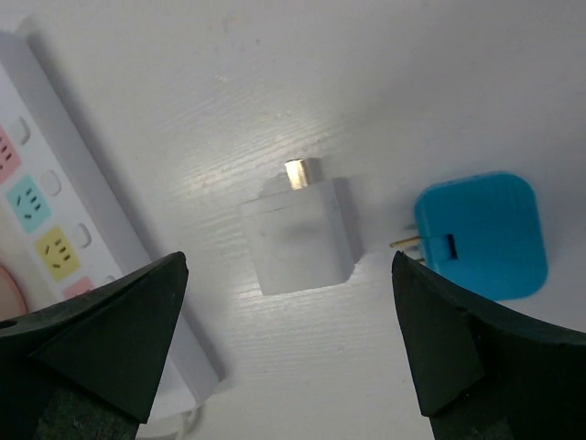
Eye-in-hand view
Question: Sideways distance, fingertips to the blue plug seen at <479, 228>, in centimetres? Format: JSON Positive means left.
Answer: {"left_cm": -9.4}

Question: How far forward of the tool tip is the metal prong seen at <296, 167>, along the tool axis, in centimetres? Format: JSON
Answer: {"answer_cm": 6.9}

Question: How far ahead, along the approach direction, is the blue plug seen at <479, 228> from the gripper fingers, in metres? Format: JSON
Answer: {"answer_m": 0.030}

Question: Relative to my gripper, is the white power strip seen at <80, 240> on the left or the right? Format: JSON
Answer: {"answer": "left"}

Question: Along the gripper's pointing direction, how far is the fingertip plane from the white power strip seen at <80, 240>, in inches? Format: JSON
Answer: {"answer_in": 2.5}

